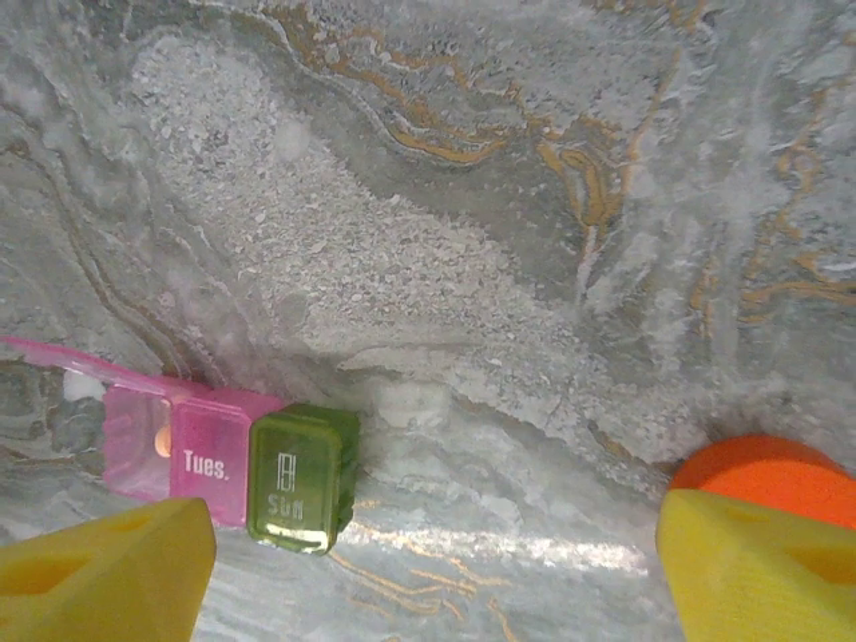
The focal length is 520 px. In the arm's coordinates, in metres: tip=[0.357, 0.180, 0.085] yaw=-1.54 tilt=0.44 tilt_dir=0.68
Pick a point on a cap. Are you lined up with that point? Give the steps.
Cap: at (768, 471)
Where the gripper would land: (497, 414)
Error right in the image ≈ 0.070 m
Error up in the image ≈ -0.006 m
Image right, in the arm's axes = (cos(yaw), sin(yaw)) = (cos(-1.54), sin(-1.54)) = (0.031, -1.000)
Image up, in the arm's axes = (-sin(yaw), cos(yaw)) = (1.000, 0.031)
Move = error right × image right + error up × image up = 0.070 × (0.031, -1.000) + (-0.006) × (1.000, 0.031) = (-0.004, -0.070) m
New position = tip + move = (0.357, 0.180) + (-0.004, -0.070) = (0.353, 0.110) m
Distance to move = √((-0.004)² + (-0.070)²) = 0.070 m
Lined up (within 0.02 m)? 0.070 ≥ 0.02, so no
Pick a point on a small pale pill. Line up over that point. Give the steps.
Small pale pill: at (161, 438)
Where the gripper would land: (497, 414)
Error right in the image ≈ -0.112 m
Error up in the image ≈ -0.012 m
Image right, in the arm's axes = (cos(yaw), sin(yaw)) = (cos(-1.54), sin(-1.54)) = (0.031, -1.000)
Image up, in the arm's axes = (-sin(yaw), cos(yaw)) = (1.000, 0.031)
Move = error right × image right + error up × image up = -0.112 × (0.031, -1.000) + (-0.012) × (1.000, 0.031) = (-0.015, 0.112) m
New position = tip + move = (0.357, 0.180) + (-0.015, 0.112) = (0.342, 0.292) m
Distance to move = √((-0.015)² + 0.112²) = 0.113 m
Lined up before moving (within 0.02 m)? 0.113 ≥ 0.02, so no
